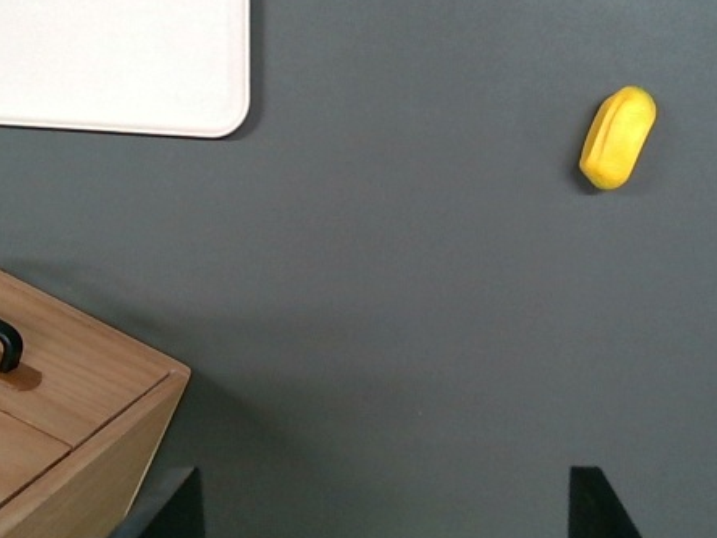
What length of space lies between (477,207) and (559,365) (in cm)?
16.5

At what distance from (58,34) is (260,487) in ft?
1.492

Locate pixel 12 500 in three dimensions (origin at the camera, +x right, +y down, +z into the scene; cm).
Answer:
(-20.7, 13.9, 39.3)

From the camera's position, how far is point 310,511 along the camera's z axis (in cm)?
62.9

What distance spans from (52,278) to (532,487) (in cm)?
49.8

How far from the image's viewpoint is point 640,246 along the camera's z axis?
52.0 centimetres

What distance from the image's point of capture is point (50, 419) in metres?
0.464

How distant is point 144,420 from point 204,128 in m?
0.251

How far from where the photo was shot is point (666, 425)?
0.553 meters

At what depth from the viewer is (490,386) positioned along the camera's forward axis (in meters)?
0.571

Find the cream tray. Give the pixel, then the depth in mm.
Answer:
(73, 41), 556 mm

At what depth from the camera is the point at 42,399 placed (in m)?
0.480

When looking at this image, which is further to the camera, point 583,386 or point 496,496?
point 496,496

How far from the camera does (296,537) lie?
2.096 feet

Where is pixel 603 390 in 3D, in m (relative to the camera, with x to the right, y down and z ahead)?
(0.226, 0.112, 0.555)

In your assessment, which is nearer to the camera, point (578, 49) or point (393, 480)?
point (578, 49)

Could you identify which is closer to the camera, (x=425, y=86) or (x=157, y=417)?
(x=425, y=86)

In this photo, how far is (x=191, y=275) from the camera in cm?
59.0
